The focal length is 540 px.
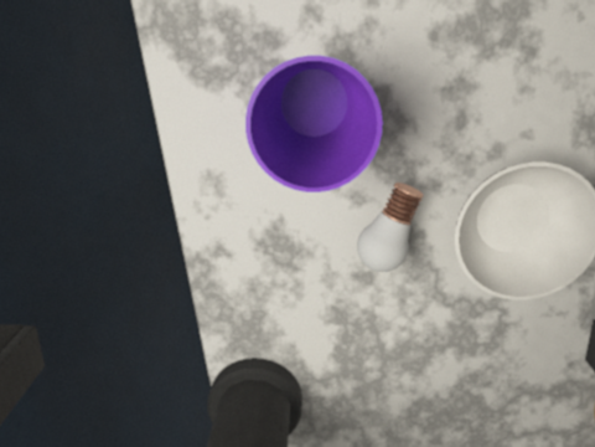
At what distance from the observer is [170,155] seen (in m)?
0.45

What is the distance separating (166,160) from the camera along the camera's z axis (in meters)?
0.46

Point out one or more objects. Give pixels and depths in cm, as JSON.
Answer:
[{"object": "bowl", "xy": [528, 230], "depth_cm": 46.2}, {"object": "bulb", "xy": [389, 231], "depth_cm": 43.2}, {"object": "cup", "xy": [314, 123], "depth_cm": 43.7}]

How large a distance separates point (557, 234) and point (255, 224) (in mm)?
256

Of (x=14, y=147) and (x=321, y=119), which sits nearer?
(x=321, y=119)

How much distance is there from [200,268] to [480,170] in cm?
25.7

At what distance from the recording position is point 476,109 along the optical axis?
433 mm

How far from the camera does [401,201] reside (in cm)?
43.0

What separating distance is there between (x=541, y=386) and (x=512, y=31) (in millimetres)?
329

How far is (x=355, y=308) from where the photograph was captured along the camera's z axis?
1.632 ft

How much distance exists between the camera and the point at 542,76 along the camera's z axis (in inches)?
16.65

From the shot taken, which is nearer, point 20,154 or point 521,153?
point 521,153

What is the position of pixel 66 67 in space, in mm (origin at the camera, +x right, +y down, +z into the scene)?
(-330, -222, 784)

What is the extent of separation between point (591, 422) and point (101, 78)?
838mm

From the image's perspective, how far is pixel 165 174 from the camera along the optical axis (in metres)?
1.20

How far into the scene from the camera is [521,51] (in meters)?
0.42

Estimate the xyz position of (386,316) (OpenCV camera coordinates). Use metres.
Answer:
(0.081, 0.085, 0.499)
